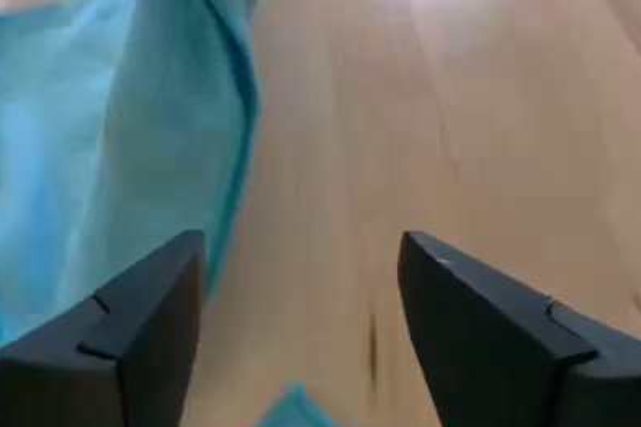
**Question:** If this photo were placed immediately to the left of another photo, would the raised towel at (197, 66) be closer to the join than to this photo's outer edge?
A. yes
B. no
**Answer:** B.

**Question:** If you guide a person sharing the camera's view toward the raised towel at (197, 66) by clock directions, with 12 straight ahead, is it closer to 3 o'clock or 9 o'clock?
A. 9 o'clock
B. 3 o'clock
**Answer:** A.

